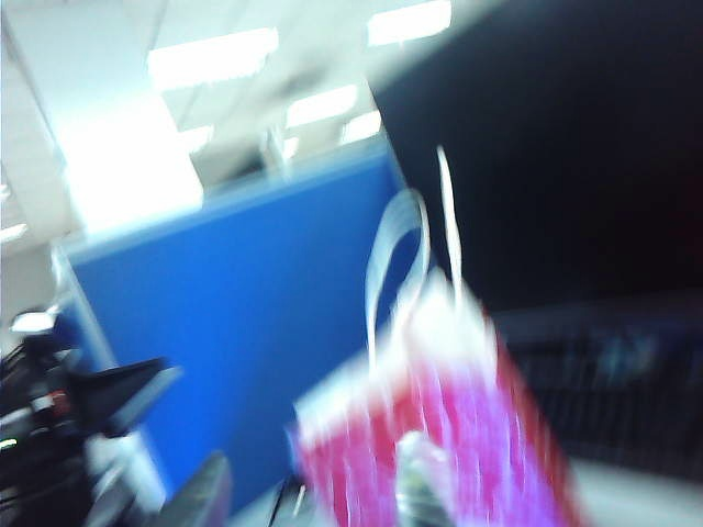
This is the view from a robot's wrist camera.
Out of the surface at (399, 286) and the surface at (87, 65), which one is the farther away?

surface at (87, 65)

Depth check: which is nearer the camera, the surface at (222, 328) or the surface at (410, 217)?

surface at (222, 328)

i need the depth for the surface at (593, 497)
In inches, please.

19.8

